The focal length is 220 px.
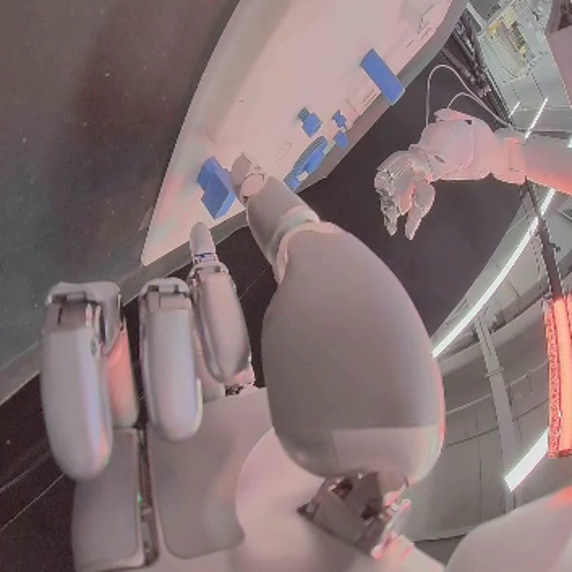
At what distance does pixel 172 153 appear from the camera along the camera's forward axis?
98 millimetres

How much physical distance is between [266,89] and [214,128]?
0.029 metres

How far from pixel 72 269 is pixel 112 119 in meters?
0.082

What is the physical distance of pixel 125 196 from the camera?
0.091 meters

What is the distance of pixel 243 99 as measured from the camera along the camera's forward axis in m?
0.080

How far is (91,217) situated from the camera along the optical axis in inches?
3.09

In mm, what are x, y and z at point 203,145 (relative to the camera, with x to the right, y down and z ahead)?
(-46, -64, 106)

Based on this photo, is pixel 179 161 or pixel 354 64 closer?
pixel 179 161

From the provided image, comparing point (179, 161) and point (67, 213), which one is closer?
point (67, 213)

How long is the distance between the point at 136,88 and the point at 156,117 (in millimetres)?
18

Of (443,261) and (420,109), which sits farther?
(443,261)

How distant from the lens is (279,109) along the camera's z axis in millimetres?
111

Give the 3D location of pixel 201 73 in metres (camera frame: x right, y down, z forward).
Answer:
(-0.035, -0.075, 0.072)

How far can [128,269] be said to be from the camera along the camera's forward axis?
5.91 inches

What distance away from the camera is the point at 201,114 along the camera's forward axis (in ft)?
0.273

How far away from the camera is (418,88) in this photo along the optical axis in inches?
26.63

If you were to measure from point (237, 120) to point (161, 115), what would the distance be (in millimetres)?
36

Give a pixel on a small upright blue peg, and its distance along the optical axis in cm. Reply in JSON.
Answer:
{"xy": [214, 185], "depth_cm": 11.9}
